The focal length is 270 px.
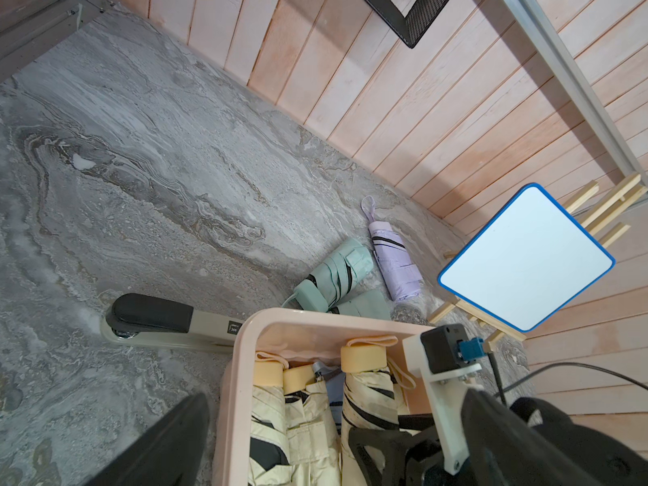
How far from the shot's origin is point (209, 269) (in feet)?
1.172

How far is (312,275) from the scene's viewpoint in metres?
0.404

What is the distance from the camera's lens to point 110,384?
0.858ft

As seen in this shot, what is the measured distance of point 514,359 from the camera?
66.2 centimetres

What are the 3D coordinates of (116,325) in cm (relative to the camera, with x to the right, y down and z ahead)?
(-17.9, 6.6, 24.2)

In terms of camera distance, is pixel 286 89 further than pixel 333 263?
Yes

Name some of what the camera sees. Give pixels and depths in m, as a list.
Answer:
- lilac umbrella [395, 265]: 0.507 m
- black grip [151, 319]: 0.252 m
- green umbrella [332, 278]: 0.415 m
- pale pink storage box [244, 337]: 0.201 m

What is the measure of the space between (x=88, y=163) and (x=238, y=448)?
0.352m

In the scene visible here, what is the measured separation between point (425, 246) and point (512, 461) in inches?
24.88

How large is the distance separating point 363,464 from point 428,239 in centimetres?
53.9

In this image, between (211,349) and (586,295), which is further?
(586,295)

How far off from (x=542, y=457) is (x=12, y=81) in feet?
1.780

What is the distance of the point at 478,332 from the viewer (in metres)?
0.626

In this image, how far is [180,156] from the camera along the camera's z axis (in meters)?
0.408

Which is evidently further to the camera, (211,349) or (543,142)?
(543,142)

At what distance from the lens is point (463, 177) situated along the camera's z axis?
70.3 cm

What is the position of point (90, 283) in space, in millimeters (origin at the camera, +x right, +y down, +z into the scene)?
(-239, 39, 288)

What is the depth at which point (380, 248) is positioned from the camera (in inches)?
20.67
